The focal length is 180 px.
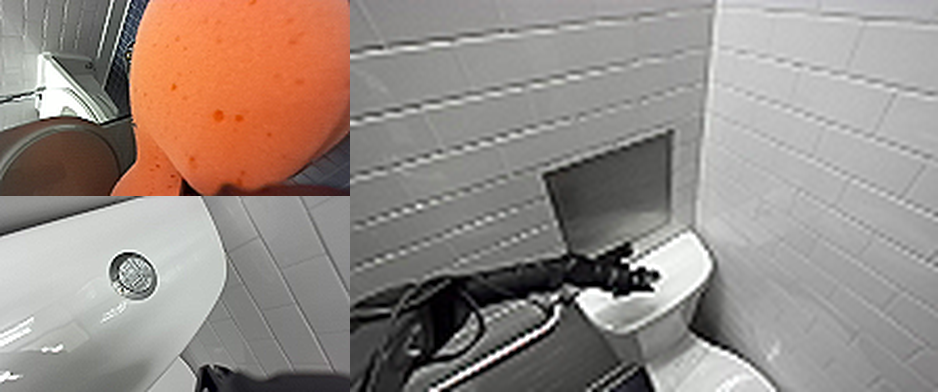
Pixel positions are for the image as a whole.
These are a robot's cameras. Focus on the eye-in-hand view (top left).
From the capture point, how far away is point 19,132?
5.51 inches

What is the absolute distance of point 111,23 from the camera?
3.384 feet

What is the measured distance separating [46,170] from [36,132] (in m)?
0.033

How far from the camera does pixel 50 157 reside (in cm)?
15.3

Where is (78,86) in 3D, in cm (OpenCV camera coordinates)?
(-41.5, -5.9, 82.0)

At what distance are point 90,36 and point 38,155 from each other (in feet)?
3.283

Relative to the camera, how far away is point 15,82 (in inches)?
36.25

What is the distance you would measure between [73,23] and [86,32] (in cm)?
7.4

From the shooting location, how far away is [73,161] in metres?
0.170

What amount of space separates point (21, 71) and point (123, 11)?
0.616 m

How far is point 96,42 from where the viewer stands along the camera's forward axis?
3.443 feet

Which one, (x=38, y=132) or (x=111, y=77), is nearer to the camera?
(x=38, y=132)

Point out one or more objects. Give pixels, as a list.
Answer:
- sponge [234,88]

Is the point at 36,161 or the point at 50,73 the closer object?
the point at 36,161

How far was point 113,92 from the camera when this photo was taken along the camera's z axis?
48.62 inches

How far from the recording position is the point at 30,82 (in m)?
0.963

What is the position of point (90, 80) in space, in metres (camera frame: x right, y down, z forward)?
(-0.455, -0.111, 1.042)

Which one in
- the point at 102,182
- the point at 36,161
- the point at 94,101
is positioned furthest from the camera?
the point at 94,101
